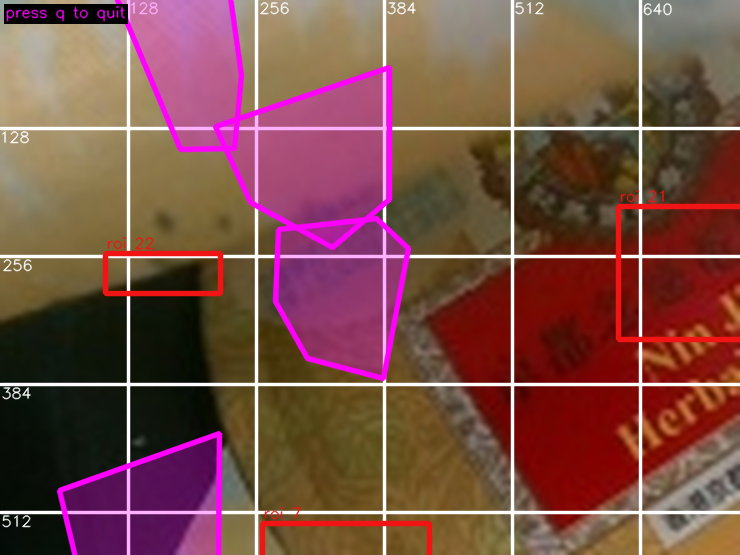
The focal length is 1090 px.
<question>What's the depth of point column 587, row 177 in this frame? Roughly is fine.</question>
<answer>0.07 metres</answer>
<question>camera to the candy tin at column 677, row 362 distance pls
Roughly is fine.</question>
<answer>0.07 metres</answer>
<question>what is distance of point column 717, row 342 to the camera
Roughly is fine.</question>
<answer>0.07 metres</answer>
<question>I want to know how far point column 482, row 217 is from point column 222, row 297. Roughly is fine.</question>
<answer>0.02 metres</answer>
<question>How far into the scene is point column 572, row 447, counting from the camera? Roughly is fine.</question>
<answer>0.07 metres</answer>
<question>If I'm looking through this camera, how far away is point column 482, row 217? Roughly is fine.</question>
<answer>0.07 metres</answer>
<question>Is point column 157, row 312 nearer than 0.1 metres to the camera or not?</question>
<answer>yes</answer>
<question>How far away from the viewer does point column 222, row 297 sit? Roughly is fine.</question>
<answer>0.08 metres</answer>
